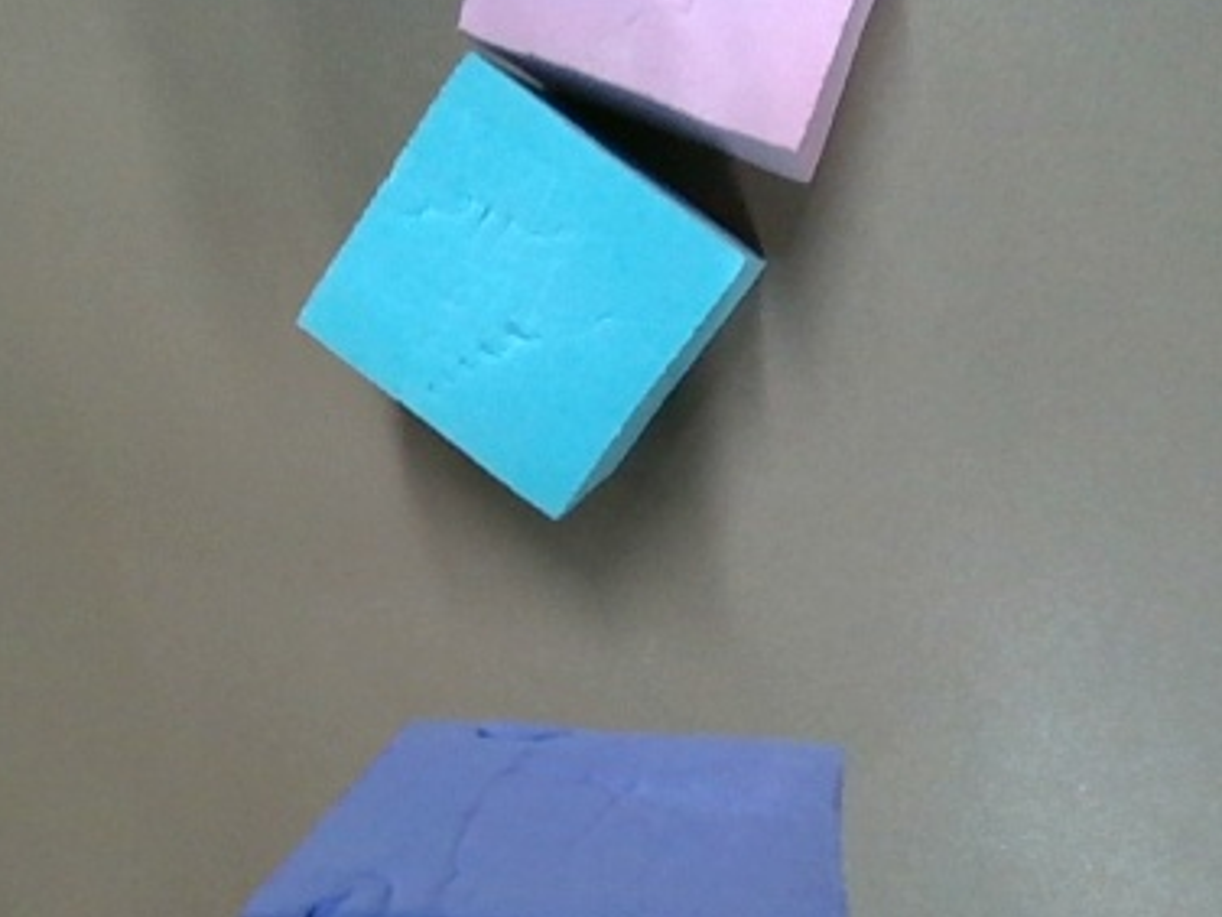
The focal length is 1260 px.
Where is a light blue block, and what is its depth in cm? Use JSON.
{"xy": [518, 287], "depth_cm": 22.5}
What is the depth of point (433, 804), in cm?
14.6
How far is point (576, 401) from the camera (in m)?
0.227
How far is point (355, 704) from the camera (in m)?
0.313
